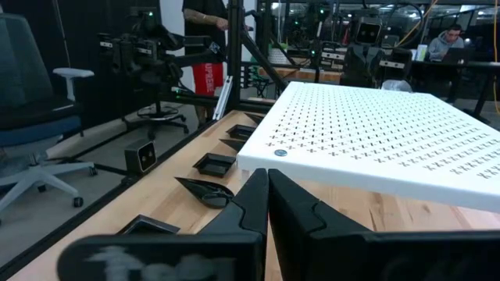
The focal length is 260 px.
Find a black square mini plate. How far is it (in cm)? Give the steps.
Position in the image: (214, 165)
Opposite edges: (198, 162), (230, 167)
Apparent size = √((230 - 198)² + (167 - 162)²) = 32 px
Actual size ≈ 5.9 cm
Depth = focal length · actual size / apparent size = 260 · 5.9 / 32 = 47.9 cm
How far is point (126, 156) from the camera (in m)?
0.414
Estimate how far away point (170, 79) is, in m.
0.839
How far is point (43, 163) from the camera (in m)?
1.636
